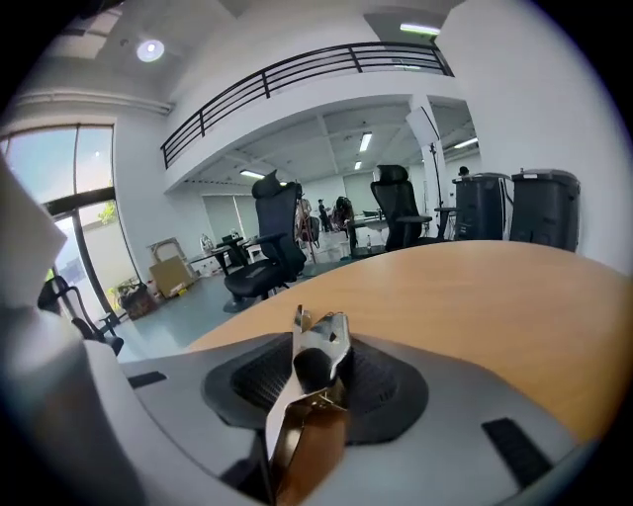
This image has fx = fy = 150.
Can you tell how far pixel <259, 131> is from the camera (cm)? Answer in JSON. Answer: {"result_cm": 193.7}
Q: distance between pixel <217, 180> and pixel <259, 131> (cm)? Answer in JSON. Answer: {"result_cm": 275.7}
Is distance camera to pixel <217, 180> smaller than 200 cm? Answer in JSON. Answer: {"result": false}
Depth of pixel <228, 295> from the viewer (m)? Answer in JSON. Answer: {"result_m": 2.141}
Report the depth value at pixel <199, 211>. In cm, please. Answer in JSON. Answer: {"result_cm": 350.6}
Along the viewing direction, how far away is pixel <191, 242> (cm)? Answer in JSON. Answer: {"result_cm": 324.8}
